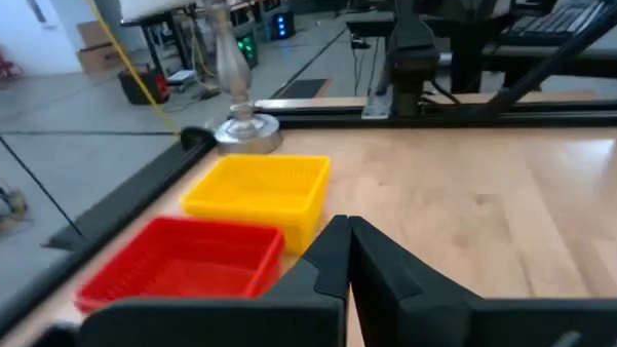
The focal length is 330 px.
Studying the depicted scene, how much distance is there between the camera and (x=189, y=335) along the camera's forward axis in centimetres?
3.6

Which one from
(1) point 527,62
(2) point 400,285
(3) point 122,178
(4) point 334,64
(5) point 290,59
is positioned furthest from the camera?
(5) point 290,59

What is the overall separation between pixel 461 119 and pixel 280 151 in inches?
12.89

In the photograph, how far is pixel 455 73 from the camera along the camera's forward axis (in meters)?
0.803

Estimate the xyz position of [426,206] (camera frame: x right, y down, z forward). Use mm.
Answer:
(149, 42, 415)

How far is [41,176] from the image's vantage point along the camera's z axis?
107.86 inches

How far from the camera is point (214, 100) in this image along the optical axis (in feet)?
12.936

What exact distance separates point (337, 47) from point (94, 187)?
3736 mm

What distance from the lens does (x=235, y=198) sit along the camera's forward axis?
45.9cm

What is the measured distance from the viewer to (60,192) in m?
2.450

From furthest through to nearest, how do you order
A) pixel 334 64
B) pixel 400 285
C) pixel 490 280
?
pixel 334 64 → pixel 490 280 → pixel 400 285

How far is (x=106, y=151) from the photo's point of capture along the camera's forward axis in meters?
3.008

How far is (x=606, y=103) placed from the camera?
54.7cm

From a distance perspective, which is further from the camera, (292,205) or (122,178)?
(122,178)

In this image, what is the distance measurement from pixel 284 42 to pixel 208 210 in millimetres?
5728

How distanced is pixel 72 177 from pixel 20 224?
55.1 cm

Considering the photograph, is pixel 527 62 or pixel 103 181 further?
pixel 103 181

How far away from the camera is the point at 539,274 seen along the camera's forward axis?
1.005 ft

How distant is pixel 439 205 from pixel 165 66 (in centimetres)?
492.1

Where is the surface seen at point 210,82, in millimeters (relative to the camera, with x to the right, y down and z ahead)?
(-1243, -1158, 4270)

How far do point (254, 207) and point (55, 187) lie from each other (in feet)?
9.400

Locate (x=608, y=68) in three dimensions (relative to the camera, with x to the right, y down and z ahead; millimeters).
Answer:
(591, -208, 640)
